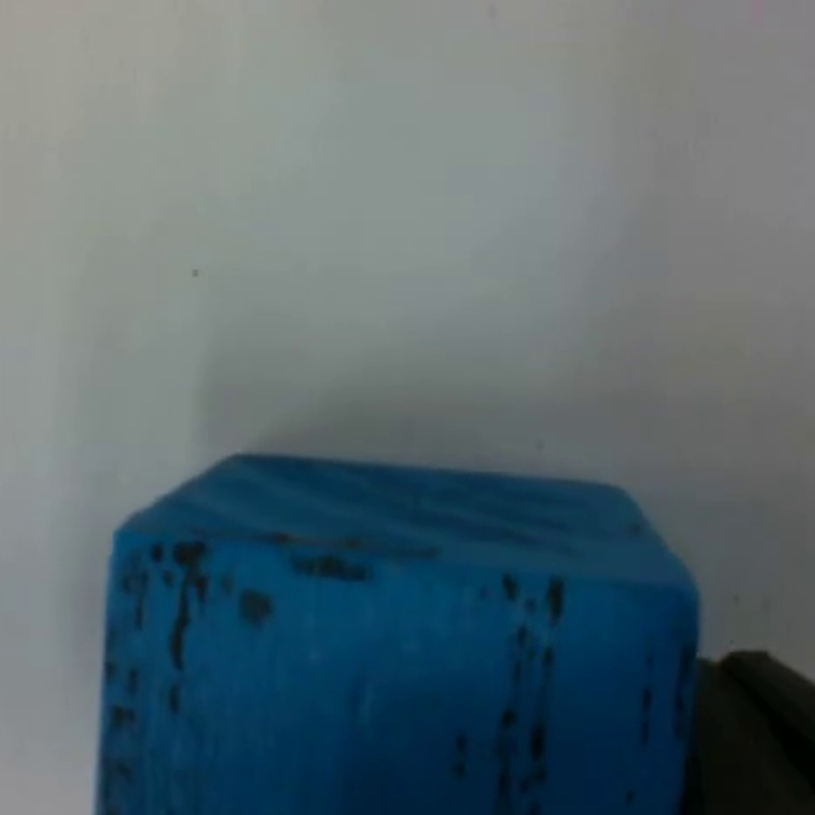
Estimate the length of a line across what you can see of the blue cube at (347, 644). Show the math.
Physical size ≈ 5.1 cm
Opposite edges: (104, 644), (697, 644)
Apparent size = 697 − 104 = 593 px
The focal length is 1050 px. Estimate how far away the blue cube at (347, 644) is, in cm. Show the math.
Distance = focal length × physical size / apparent size = 1050 × 5.1 / 593 = 9.0 cm
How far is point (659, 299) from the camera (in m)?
0.131
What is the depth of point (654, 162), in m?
0.129
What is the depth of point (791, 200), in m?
0.127
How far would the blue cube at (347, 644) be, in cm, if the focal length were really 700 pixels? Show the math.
Distance = focal length × physical size / apparent size = 700 × 5.1 / 593 = 6.0 cm
